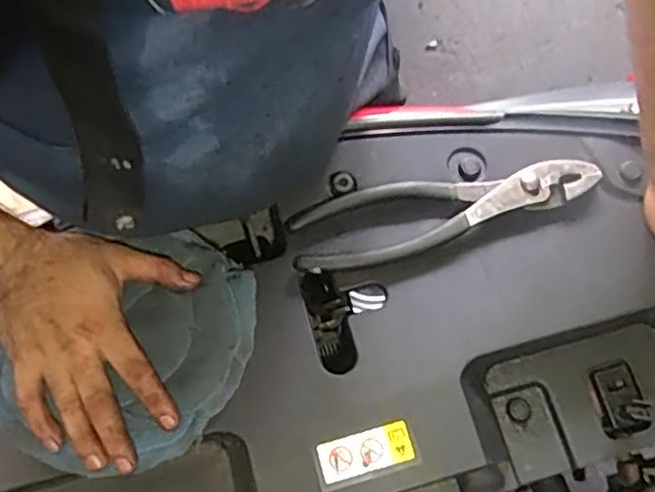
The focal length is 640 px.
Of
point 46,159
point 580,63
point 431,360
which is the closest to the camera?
point 46,159

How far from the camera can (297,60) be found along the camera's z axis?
0.336 meters

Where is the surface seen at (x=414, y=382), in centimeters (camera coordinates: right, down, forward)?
(6.2, 9.9, 46.4)

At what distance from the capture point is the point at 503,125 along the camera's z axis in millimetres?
545

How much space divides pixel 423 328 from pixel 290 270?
110 millimetres

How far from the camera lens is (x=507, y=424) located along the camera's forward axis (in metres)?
0.495

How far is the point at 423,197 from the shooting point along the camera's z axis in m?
0.526

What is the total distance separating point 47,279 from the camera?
43.9 centimetres

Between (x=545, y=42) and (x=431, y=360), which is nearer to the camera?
(x=431, y=360)

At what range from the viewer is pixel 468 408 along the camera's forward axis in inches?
18.13

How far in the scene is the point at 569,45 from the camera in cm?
166.9

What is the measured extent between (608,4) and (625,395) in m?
1.485

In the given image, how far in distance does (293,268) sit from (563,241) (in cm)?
21.8

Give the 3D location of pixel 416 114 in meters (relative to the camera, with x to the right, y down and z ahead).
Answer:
(0.079, -0.116, 0.568)

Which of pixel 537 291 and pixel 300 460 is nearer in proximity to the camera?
pixel 300 460

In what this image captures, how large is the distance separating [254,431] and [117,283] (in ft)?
0.470

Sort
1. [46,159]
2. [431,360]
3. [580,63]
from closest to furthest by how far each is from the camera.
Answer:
[46,159] → [431,360] → [580,63]

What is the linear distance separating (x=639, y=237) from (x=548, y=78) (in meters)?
1.246

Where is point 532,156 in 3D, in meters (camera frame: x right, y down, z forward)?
(0.170, -0.074, 0.533)

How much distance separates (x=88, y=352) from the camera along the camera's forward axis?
1.429 feet

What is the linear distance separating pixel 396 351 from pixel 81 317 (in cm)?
22.3

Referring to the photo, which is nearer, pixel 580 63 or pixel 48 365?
pixel 48 365

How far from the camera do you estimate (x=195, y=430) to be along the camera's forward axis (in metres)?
0.443
